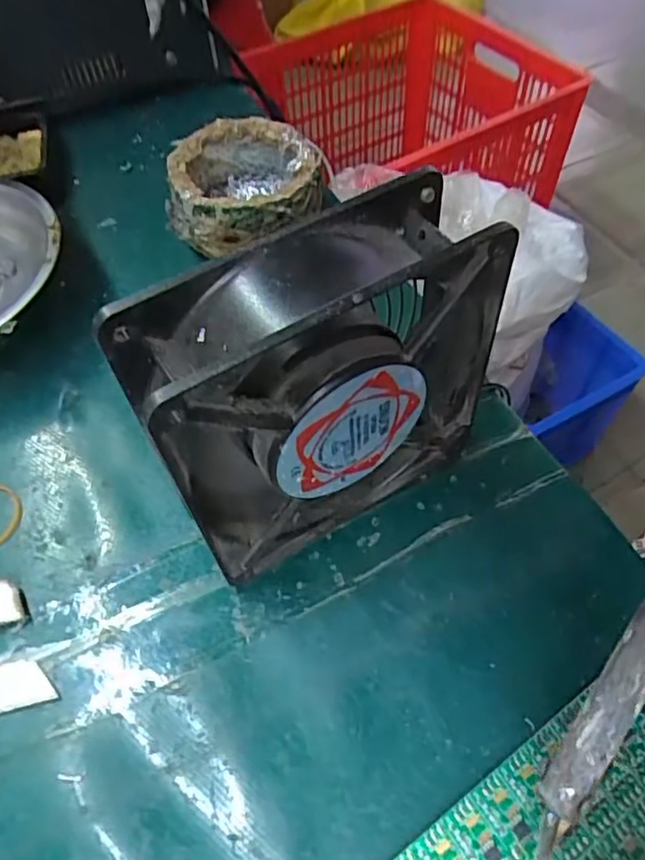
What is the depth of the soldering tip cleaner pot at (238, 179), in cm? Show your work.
Endpoints: (166, 173), (331, 173)
Actual span ≈ 9.4 cm
Span in the image = 331 - 166 = 165 px
Focal length ≈ 600 px
Depth = focal length × actual span / span in the image = 600 × 9.4 / 165 = 34.2 cm
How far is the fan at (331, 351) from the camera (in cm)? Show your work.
Endpoints: (142, 426), (516, 229)
Actual span ≈ 15.0 cm
Span in the image = √((516 - 142)² + (426 - 229)²) = 423 px
Depth = focal length × actual span / span in the image = 600 × 15.0 / 423 = 21.3 cm
